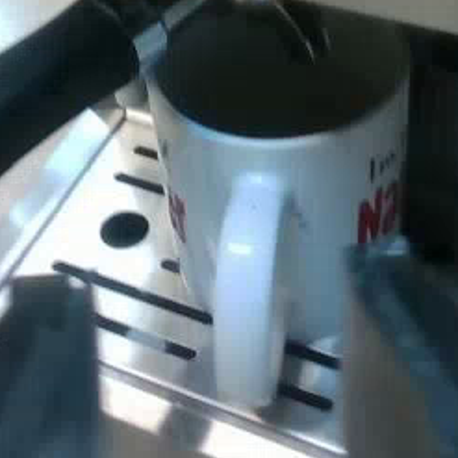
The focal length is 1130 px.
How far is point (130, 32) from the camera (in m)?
0.286
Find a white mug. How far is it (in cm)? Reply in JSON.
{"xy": [280, 165], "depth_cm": 32.2}
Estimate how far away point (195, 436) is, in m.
0.358
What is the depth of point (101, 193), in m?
0.436
